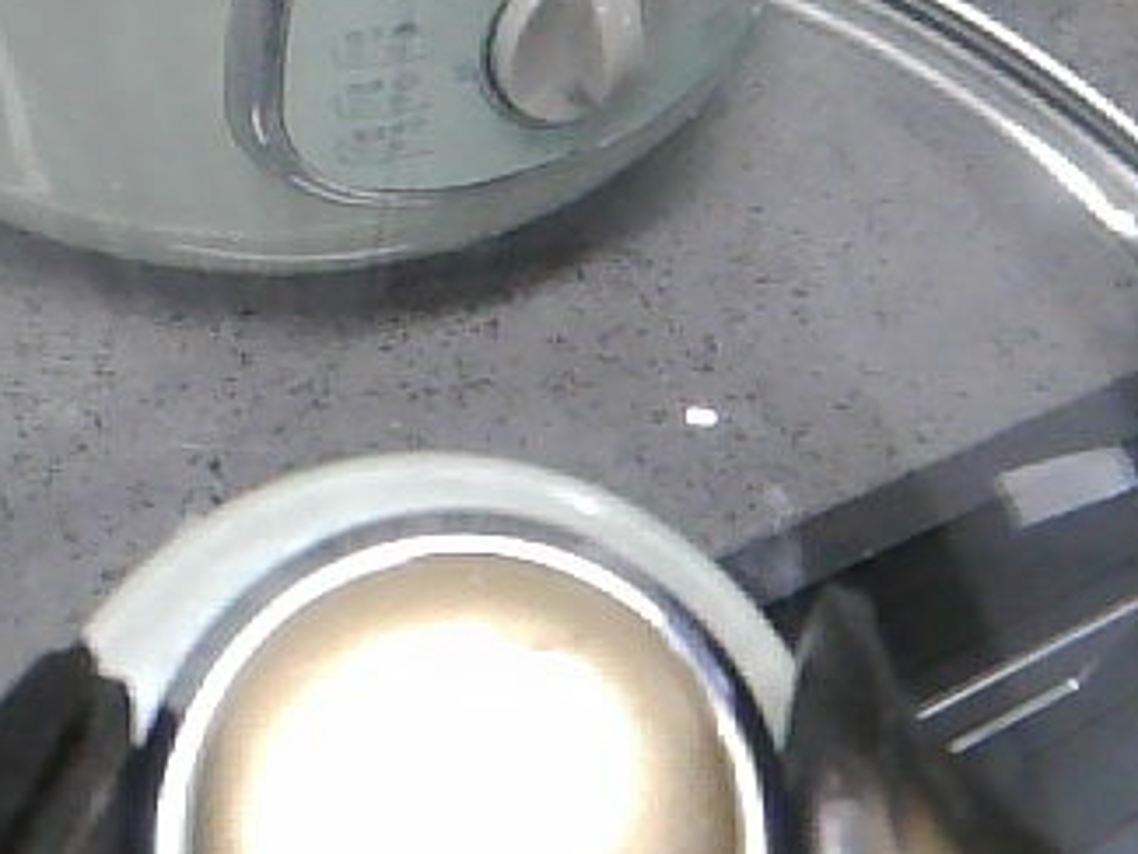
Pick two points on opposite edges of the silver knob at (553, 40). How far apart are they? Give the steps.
True span ≈ 2.9 cm
Endpoints: (491, 40), (642, 40)
Span in pixels = 642 - 491 = 151 px
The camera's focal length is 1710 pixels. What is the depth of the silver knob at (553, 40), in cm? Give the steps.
Distance = focal length · true span / span in pixels = 1710 · 2.9 / 151 = 32.8 cm
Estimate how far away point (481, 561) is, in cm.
11.8
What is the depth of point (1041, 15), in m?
0.458
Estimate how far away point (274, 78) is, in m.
0.310
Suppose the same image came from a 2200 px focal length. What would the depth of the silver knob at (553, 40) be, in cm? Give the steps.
Distance = focal length · true span / span in pixels = 2200 · 2.9 / 151 = 42.3 cm
